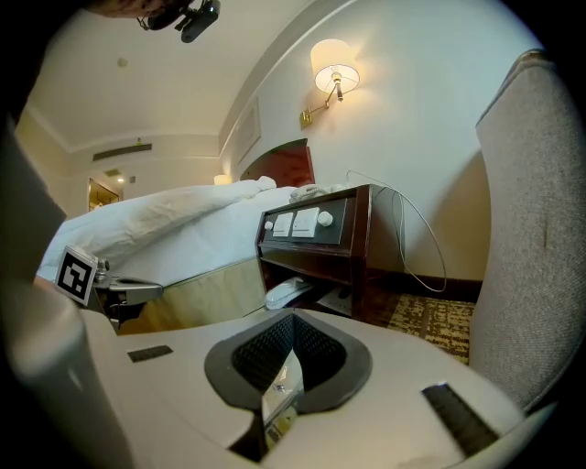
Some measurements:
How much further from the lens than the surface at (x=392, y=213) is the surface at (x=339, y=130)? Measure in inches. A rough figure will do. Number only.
13
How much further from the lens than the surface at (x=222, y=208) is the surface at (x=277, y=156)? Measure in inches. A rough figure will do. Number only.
23
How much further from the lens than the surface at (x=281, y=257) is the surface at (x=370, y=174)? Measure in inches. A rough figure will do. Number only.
6
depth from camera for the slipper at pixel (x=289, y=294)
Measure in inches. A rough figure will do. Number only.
21
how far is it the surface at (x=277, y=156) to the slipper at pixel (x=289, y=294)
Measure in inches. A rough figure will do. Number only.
46
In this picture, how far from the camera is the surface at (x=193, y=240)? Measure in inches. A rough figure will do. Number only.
19
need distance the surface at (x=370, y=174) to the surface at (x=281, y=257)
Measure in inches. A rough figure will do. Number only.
25
